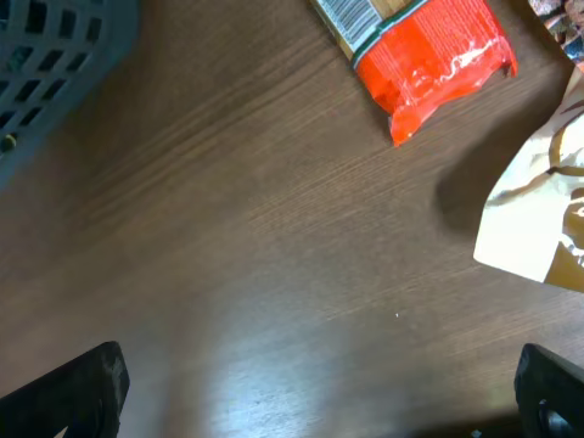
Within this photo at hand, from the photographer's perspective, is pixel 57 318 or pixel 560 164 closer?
pixel 560 164

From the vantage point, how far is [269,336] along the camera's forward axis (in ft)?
1.201

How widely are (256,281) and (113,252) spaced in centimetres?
15.9

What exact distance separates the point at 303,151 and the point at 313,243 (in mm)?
75

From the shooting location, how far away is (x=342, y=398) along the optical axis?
1.159 feet

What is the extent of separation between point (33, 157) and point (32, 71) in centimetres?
17.2

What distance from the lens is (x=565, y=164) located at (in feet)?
0.722

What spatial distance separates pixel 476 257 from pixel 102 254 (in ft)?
1.169

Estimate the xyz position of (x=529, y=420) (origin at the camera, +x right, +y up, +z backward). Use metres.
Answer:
(0.054, -0.046, -0.085)

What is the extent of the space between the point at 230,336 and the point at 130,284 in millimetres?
119

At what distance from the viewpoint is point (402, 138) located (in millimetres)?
269

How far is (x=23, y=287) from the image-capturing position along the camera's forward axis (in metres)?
0.480

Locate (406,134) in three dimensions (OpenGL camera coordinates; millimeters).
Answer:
(79, 58, -265)

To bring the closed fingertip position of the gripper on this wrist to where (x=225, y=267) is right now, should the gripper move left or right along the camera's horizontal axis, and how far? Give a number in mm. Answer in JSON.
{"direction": "left", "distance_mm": 67}

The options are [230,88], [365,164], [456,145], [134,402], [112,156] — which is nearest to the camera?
[456,145]

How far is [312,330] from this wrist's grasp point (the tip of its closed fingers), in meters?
0.261

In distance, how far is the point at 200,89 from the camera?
1.077ft

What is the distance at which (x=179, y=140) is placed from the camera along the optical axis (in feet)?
1.141

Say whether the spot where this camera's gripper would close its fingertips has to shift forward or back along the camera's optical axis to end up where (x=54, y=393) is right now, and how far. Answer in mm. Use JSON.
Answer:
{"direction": "back", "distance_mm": 21}

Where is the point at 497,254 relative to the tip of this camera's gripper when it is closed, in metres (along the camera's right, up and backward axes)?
(0.124, 0.012, -0.149)

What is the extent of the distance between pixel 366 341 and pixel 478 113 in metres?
0.199

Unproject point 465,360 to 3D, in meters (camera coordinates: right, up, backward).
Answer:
(0.137, -0.112, -0.301)

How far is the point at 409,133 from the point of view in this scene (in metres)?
0.265

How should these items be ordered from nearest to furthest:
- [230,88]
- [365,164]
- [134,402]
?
1. [365,164]
2. [230,88]
3. [134,402]

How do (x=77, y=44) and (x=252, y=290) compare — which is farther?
(x=252, y=290)

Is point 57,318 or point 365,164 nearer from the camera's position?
point 365,164

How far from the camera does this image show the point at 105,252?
16.40 inches
